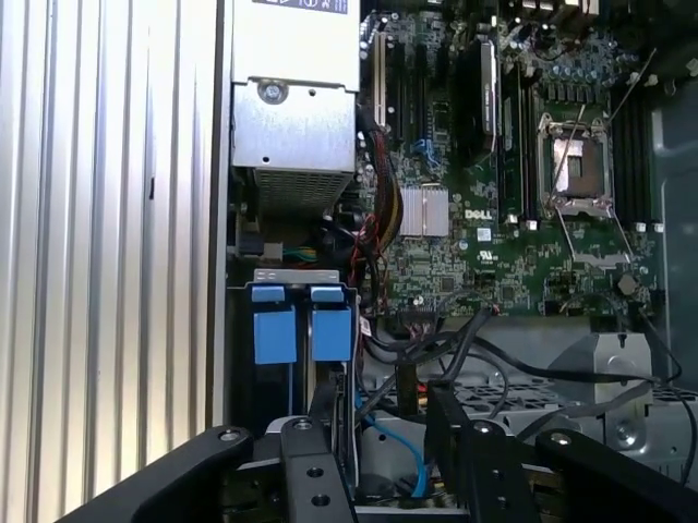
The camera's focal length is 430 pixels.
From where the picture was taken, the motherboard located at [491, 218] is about 394 millimeters away.
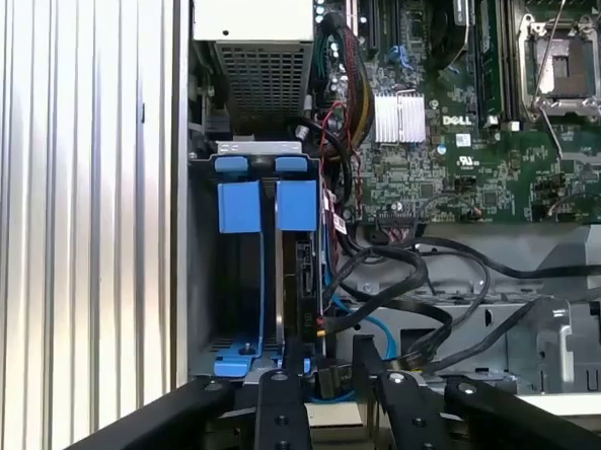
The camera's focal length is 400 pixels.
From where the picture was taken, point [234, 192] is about 209 millimeters away.
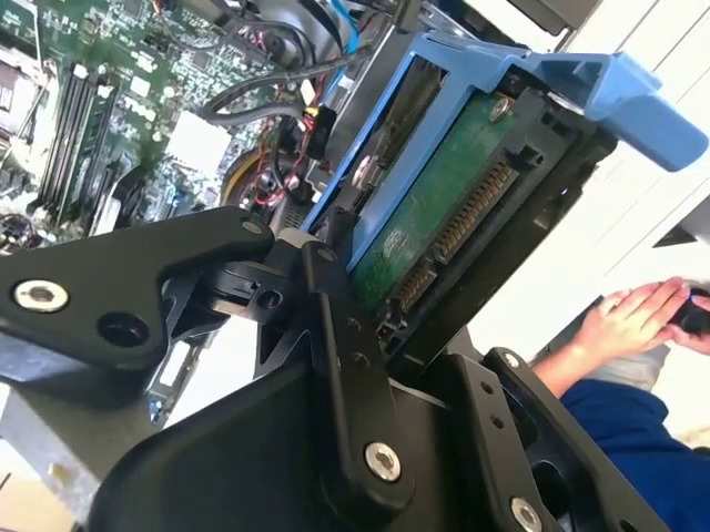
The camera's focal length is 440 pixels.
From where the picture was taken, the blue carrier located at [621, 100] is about 73 millimeters away.
